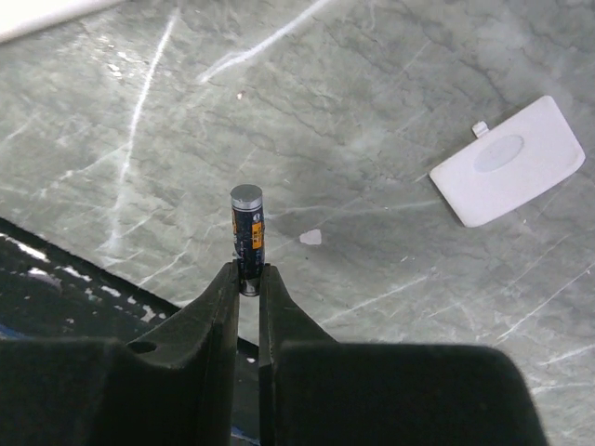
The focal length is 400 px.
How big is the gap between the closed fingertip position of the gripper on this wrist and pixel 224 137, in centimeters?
5.3

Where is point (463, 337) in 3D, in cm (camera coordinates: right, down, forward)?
(8.6, 6.0, 21.7)

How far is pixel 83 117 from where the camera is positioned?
15.0 cm

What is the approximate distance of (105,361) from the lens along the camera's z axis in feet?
0.10

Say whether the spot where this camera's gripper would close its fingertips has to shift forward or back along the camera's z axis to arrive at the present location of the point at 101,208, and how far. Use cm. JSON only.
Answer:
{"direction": "forward", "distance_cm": 2.3}

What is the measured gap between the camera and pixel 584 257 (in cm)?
19.1

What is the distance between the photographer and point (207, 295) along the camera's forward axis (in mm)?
106

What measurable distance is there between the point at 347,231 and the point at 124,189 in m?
0.10

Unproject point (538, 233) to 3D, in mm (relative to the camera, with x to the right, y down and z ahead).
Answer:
(105, 5, 183)

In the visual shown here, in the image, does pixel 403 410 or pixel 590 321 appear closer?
pixel 403 410

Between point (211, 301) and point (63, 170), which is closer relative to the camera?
point (211, 301)

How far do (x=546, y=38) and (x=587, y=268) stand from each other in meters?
0.11

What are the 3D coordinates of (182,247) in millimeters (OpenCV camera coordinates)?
(-53, 11, 183)

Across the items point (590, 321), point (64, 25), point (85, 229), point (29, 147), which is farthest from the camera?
point (590, 321)

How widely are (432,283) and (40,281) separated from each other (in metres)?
0.19

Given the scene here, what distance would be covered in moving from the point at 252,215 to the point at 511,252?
128 millimetres

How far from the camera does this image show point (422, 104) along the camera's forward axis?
15.3 centimetres

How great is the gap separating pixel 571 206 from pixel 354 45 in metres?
0.12

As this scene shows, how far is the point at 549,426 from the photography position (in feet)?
0.84

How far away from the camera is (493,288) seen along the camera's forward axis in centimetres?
19.9

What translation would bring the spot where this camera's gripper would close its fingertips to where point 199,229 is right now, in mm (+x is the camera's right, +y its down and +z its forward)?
(-27, -15, 30)

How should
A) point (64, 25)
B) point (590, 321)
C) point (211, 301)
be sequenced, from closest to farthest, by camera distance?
point (211, 301) < point (64, 25) < point (590, 321)

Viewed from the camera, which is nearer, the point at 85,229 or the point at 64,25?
the point at 64,25

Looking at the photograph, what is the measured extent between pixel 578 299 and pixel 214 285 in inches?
7.20

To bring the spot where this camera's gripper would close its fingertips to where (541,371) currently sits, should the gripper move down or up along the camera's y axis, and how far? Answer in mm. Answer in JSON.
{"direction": "down", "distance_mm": 63}

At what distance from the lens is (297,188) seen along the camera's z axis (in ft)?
0.55

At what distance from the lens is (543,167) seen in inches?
6.31
